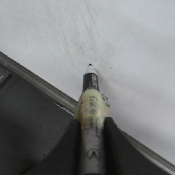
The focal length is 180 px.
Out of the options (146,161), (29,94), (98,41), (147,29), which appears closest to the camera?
(146,161)

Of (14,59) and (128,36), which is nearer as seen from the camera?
(128,36)

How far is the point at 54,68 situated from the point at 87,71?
0.094m

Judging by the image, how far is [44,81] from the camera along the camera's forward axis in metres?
0.269

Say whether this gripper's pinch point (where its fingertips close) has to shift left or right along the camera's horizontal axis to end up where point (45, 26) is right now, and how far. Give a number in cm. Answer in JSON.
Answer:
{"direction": "left", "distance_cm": 5.6}

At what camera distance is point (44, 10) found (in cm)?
22.2

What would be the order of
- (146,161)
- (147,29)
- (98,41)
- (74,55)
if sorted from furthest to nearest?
(74,55), (98,41), (147,29), (146,161)

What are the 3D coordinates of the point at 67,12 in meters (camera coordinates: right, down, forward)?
(-0.023, -0.087, 0.206)

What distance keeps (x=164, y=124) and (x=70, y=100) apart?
123mm

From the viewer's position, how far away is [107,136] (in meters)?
0.092

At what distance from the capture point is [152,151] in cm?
21.3

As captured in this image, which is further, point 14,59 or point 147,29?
point 14,59

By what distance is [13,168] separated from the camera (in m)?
1.064

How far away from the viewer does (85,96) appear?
13.0cm

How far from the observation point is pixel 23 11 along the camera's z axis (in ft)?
0.785

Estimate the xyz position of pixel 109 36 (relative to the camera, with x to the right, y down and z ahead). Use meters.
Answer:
(0.024, -0.055, 0.189)

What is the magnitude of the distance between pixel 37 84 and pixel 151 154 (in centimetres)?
18.5

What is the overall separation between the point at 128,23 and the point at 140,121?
110mm

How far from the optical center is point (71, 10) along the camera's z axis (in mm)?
202

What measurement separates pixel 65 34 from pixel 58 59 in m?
0.036

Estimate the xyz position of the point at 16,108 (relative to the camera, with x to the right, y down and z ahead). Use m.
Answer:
(-0.476, 0.140, 1.213)

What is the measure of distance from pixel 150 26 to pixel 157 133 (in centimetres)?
11.5

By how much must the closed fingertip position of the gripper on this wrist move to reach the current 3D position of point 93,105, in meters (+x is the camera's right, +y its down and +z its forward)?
(0.002, -0.018, 0.001)

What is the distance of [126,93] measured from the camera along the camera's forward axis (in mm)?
204

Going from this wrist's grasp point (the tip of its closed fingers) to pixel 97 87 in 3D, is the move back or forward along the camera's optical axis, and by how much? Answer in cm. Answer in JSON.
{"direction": "forward", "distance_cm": 2.4}

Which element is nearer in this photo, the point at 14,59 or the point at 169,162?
the point at 169,162

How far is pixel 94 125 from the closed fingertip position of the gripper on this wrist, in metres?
0.017
